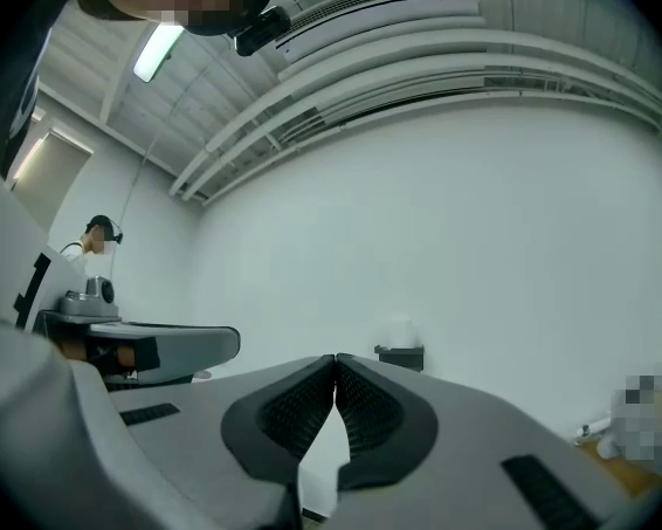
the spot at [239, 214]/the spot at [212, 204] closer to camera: The spot at [239, 214]
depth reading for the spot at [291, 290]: 0.93 m
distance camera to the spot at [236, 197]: 1.69 m
